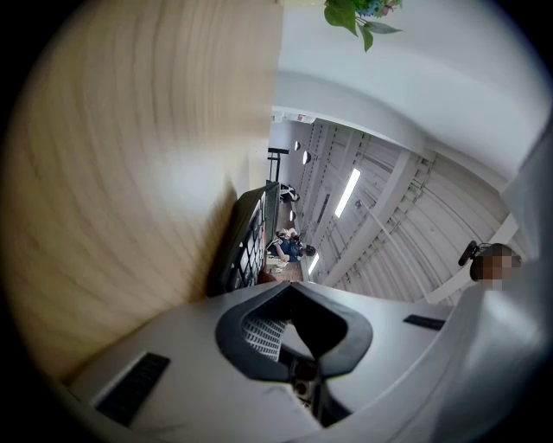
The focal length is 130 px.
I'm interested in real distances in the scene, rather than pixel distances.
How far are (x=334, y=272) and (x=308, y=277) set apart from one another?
4.283 ft

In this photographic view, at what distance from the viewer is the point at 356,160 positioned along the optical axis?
3.11 metres

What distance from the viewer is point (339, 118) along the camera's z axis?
92.8cm

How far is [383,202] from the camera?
1.90 meters

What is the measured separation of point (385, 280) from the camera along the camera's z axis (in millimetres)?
2005

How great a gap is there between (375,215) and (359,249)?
1004 millimetres

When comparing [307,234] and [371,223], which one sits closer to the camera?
[371,223]

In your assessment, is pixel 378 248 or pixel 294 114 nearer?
pixel 294 114

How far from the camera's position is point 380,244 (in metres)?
2.28

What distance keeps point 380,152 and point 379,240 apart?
1.85 meters

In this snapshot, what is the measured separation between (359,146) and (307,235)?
370.5cm

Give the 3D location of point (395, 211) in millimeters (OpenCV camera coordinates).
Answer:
(2002, -106, 1960)

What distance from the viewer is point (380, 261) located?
7.309 feet

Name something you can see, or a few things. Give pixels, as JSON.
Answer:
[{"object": "calculator", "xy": [249, 237]}]

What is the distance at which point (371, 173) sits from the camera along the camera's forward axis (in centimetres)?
258.9

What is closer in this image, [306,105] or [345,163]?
[306,105]

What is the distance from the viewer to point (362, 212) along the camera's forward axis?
2895 millimetres

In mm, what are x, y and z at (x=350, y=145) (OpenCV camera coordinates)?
(1717, -1898, 2987)
